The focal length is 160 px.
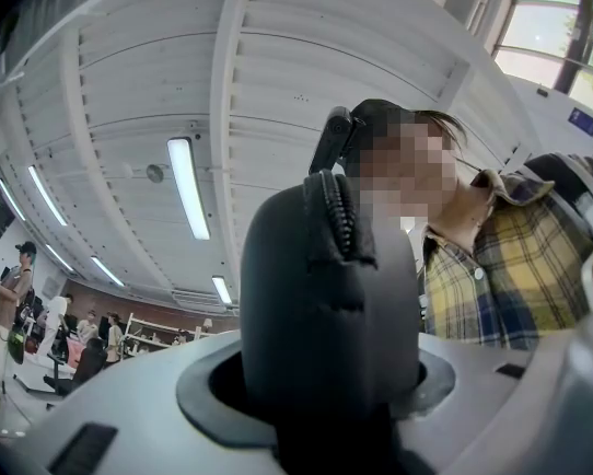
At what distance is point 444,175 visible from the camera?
0.185m

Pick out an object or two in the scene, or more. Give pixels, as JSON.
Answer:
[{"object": "case", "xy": [328, 292]}]

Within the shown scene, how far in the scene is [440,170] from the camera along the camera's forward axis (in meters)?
0.182

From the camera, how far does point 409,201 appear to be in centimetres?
21.1

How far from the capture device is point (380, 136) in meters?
0.182

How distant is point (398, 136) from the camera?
0.176m

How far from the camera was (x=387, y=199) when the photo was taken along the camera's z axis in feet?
0.704

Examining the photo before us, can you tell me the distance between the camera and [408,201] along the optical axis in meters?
0.211
